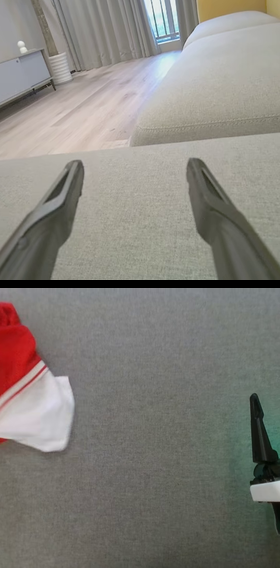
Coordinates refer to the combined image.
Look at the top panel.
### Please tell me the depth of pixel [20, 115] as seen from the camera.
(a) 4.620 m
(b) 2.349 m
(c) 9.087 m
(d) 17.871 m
b

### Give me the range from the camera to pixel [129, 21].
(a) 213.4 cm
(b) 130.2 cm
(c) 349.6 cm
c

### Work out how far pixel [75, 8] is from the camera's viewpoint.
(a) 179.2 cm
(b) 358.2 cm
b

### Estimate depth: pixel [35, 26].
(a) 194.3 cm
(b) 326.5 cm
b

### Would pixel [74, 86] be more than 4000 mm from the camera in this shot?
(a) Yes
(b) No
b

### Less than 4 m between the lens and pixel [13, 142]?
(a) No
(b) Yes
b

